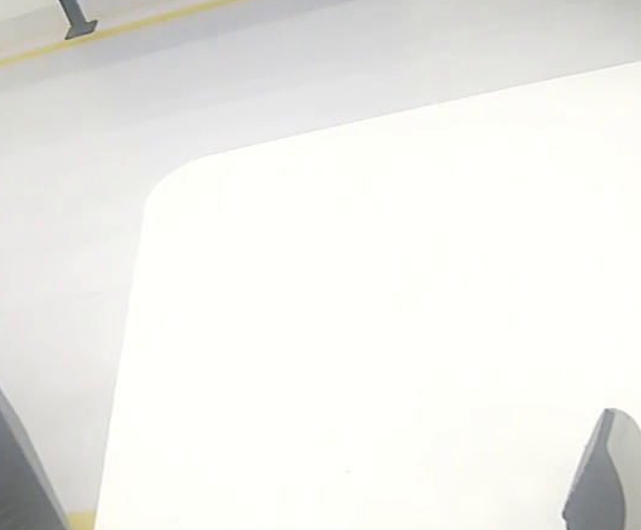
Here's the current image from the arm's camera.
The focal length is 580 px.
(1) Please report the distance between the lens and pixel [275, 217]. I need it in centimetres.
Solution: 42.2
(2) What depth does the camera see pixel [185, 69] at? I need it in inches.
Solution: 95.9
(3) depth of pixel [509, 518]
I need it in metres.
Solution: 0.231
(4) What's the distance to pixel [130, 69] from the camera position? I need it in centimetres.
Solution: 255.0
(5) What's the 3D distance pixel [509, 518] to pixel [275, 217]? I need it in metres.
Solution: 0.262
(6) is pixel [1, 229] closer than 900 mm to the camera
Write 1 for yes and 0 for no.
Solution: 0
